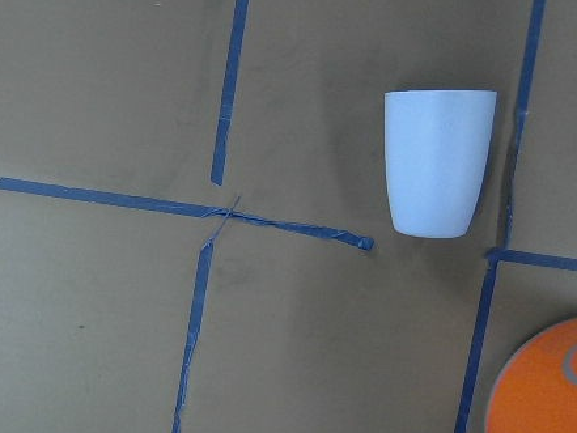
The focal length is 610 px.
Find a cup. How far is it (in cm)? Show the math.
Location: (438, 130)
Edges: (440, 90), (440, 237)
Apparent size = 237 − 90 = 147 px
Real size ≈ 10.5 cm
Depth = focal length × real size / apparent size = 610 × 10.5 / 147 = 43.6 cm
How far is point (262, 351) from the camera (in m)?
0.510
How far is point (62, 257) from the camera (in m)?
0.500
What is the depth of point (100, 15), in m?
0.483
